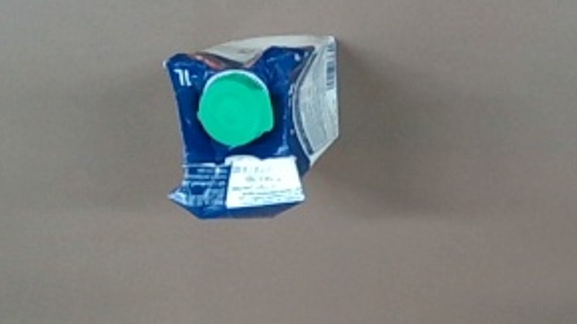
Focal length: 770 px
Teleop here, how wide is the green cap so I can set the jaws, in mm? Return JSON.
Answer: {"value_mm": 33}
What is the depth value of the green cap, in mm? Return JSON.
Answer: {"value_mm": 344}
